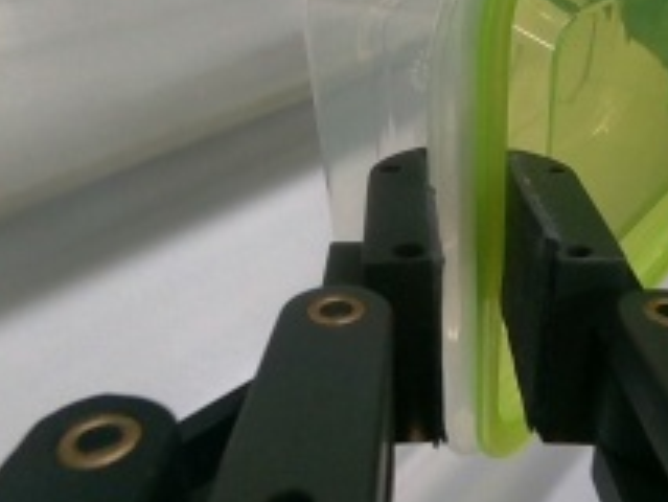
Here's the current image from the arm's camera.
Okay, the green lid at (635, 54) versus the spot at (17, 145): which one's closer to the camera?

green lid at (635, 54)

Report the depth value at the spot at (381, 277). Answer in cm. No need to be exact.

8

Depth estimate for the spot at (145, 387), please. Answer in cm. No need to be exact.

26

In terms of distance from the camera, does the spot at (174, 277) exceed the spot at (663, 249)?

yes

